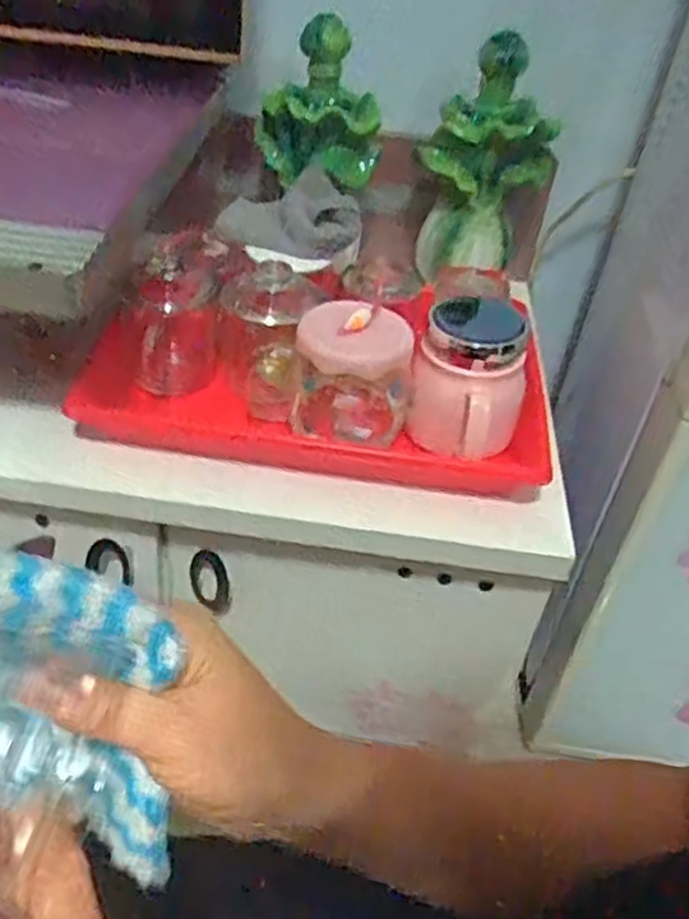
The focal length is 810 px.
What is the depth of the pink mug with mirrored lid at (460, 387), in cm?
61.5
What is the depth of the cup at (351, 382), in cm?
61.2
